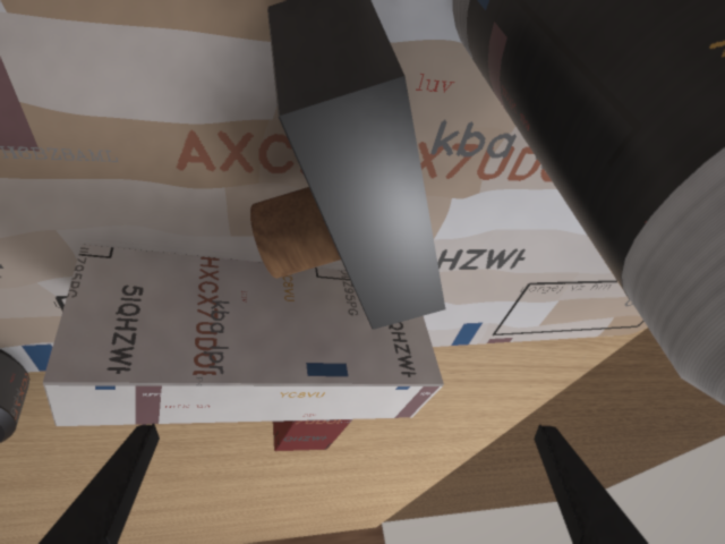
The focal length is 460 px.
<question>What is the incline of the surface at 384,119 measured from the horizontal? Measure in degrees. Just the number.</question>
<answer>0</answer>
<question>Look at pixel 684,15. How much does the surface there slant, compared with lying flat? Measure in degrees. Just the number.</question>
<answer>90</answer>
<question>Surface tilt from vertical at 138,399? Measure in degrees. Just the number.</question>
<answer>90</answer>
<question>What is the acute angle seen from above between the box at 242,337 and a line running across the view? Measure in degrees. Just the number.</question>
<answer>20</answer>
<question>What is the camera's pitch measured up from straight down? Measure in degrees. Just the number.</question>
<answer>52</answer>
